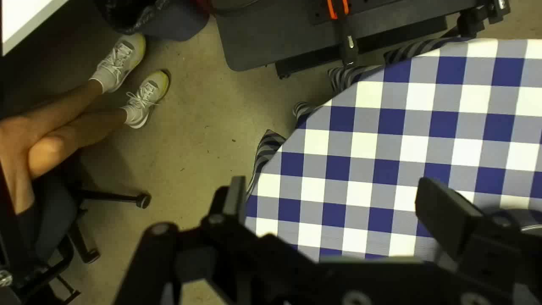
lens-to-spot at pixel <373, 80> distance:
52.0 centimeters
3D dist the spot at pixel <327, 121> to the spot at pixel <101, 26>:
128.7 centimeters
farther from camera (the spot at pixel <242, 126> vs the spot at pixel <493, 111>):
the spot at pixel <242, 126>
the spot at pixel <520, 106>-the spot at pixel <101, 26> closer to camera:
the spot at pixel <520, 106>
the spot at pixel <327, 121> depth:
54.4 centimeters
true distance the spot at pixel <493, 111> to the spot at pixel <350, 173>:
24.4 centimeters
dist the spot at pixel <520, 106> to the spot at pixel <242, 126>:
102.1 centimeters
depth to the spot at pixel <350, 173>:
55.1 centimeters
